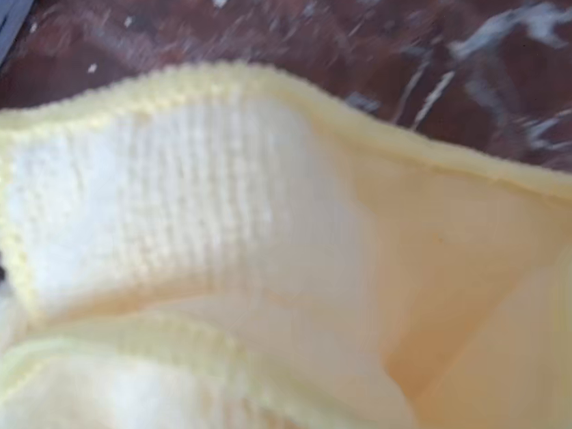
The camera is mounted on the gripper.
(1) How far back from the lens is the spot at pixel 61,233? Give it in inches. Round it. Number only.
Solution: 3
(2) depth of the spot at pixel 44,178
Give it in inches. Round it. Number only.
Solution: 3
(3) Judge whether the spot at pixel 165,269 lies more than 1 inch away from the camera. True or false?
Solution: True
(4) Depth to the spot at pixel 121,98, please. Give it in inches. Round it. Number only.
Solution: 3
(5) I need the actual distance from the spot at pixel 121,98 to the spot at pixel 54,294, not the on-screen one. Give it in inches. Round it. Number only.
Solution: 1
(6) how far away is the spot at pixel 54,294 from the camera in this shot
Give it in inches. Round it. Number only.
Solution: 3
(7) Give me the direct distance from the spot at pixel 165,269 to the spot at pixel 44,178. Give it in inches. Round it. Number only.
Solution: 1
